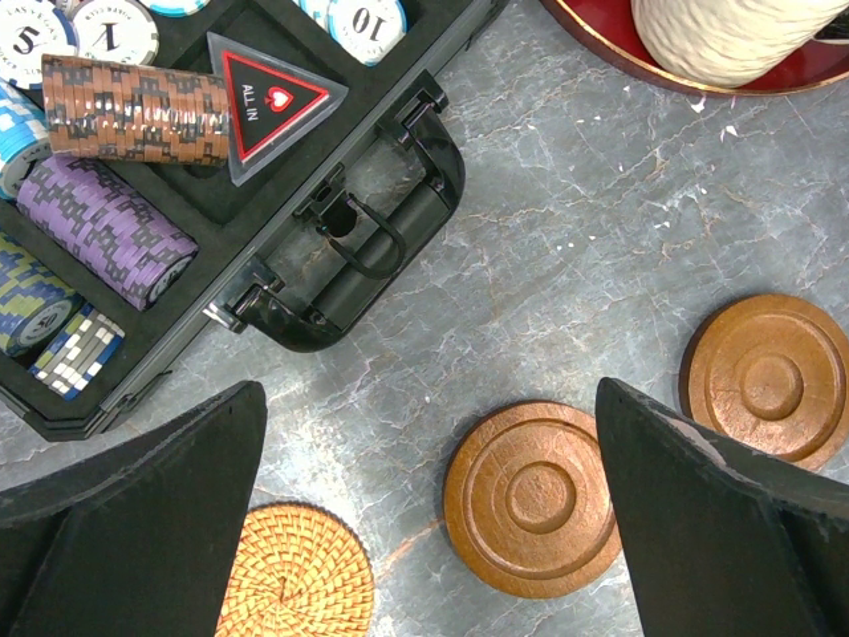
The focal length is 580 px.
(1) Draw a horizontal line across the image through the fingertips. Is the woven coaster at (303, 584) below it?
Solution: yes
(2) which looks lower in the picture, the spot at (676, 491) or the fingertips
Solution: the spot at (676, 491)
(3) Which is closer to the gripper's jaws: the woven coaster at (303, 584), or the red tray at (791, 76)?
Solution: the woven coaster
